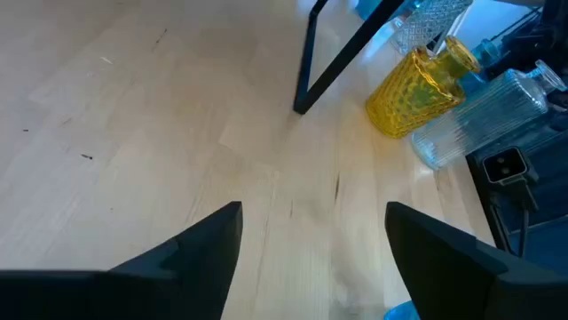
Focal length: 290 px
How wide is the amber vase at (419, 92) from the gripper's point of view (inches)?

roughly 2.6 inches

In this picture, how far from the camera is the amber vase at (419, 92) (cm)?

It's roughly 27.1 centimetres from the lens.

